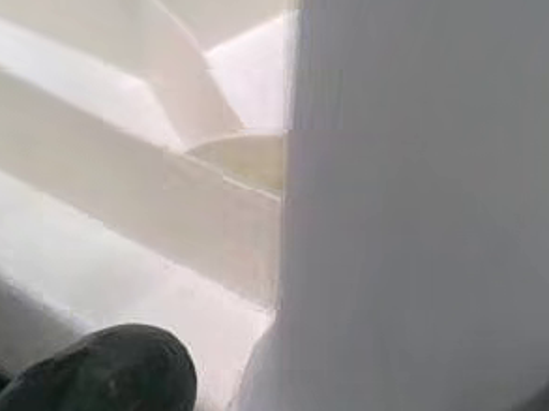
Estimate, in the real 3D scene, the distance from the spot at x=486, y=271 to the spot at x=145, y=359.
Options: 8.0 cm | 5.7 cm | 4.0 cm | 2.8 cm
4.0 cm
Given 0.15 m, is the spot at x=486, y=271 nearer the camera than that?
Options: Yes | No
Yes
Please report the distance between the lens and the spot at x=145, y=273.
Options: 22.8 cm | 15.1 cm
15.1 cm
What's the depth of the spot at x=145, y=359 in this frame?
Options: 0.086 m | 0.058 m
0.086 m
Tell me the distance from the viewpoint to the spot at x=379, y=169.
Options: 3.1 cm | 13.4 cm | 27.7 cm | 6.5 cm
6.5 cm
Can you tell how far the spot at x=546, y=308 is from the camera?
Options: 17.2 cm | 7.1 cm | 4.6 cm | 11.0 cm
7.1 cm
